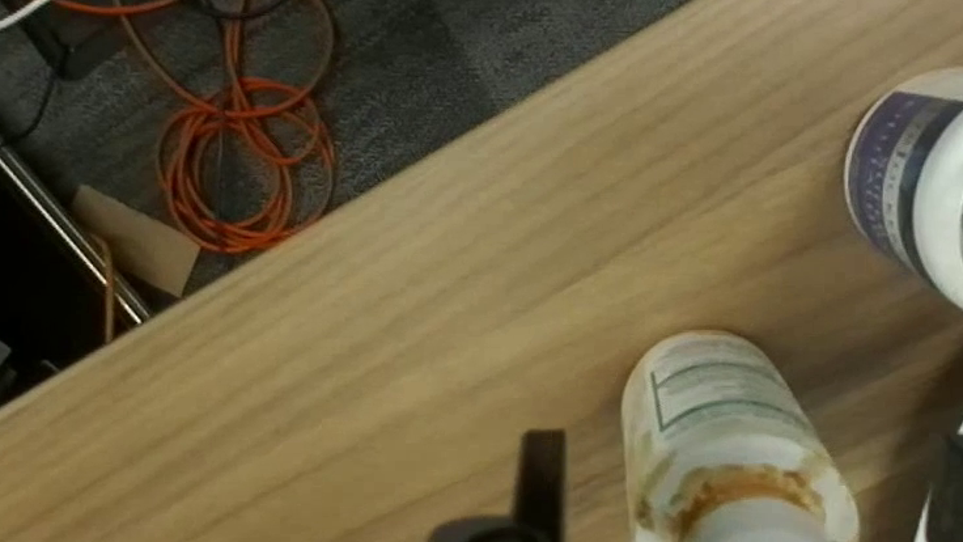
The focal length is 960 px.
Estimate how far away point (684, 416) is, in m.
0.19
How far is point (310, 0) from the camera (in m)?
1.28
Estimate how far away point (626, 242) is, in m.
0.24
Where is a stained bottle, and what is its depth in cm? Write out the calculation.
Location: (737, 503)
Opposite edges: (629, 513), (848, 486)
Size in the image = √((848 - 629)² + (513 - 486)²) = 221 px
True size ≈ 4.0 cm
Distance from the camera = focal length · true size / size in the image = 960 · 4.0 / 221 = 17.4 cm
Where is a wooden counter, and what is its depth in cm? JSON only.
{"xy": [259, 503], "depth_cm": 26.2}
